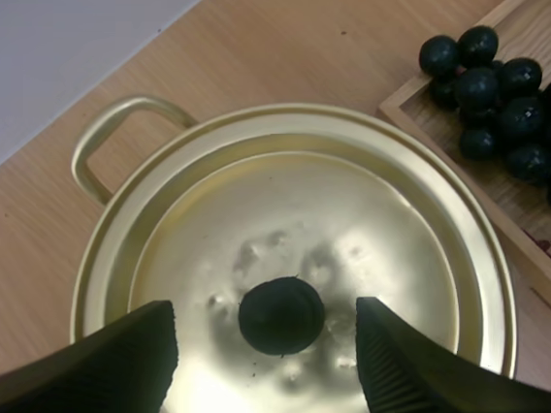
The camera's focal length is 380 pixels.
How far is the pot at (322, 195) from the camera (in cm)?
14.8
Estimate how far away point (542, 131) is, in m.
0.18
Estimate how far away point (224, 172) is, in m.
0.16
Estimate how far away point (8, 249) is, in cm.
23.7
